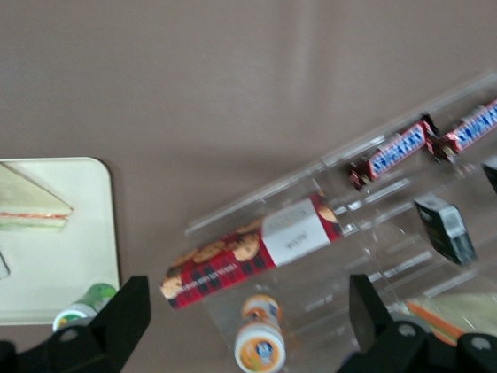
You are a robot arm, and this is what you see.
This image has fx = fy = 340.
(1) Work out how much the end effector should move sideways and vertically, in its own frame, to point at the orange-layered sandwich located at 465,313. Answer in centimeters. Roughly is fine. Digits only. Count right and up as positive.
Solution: (+21, -13)
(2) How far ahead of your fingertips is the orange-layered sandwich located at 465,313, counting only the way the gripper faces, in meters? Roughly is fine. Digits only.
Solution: 0.18
